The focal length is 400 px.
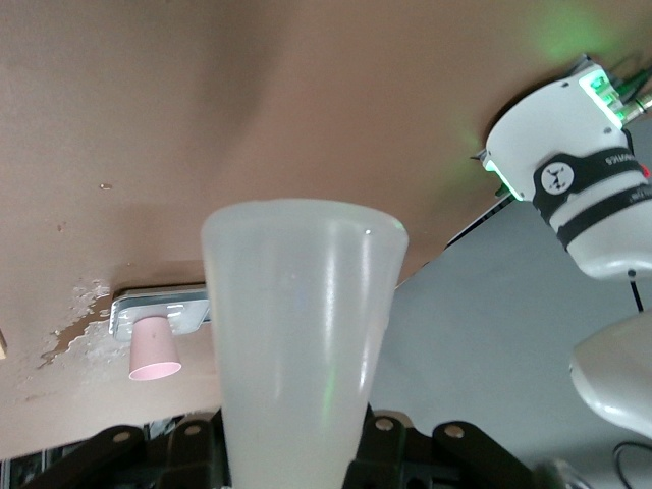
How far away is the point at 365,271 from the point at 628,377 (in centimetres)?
42.4

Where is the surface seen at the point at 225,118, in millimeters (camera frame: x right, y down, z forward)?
(-102, -127, 390)

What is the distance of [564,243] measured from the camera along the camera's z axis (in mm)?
482

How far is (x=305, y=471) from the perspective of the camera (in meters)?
0.120

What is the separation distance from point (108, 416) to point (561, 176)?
1.475 meters

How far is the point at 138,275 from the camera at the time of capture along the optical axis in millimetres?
596

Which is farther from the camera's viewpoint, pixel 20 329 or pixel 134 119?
pixel 20 329

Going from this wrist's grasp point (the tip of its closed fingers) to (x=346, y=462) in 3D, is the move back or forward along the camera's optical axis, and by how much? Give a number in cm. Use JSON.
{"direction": "back", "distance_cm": 4.1}

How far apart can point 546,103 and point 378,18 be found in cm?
26.9

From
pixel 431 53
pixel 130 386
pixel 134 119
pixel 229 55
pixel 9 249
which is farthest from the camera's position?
pixel 130 386

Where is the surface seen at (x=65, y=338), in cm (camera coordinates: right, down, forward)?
(-47.3, 16.7, 70.3)

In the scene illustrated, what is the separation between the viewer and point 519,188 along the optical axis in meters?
0.537

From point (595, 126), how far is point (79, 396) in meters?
1.239

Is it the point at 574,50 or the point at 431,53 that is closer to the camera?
the point at 431,53

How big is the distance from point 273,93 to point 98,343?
25.58 inches

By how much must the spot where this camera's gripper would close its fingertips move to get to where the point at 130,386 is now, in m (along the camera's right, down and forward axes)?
(-0.536, 0.329, 0.919)

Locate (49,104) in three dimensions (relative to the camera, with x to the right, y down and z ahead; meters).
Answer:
(-0.229, -0.116, 0.320)

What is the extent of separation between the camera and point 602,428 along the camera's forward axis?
1179 millimetres

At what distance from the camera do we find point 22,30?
0.270 m

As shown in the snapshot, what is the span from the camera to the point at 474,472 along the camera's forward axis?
9.5 cm

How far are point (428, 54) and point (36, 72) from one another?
34.6 cm

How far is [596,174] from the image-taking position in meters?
0.448

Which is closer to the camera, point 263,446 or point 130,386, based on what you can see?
point 263,446

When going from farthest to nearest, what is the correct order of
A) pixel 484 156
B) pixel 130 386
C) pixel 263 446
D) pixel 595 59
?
1. pixel 130 386
2. pixel 484 156
3. pixel 595 59
4. pixel 263 446

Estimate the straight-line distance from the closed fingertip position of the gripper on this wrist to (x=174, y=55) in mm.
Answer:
288

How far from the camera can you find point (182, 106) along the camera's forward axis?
36.3 cm

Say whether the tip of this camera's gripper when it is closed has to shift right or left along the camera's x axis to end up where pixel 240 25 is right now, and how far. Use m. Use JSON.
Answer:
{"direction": "left", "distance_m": 0.060}
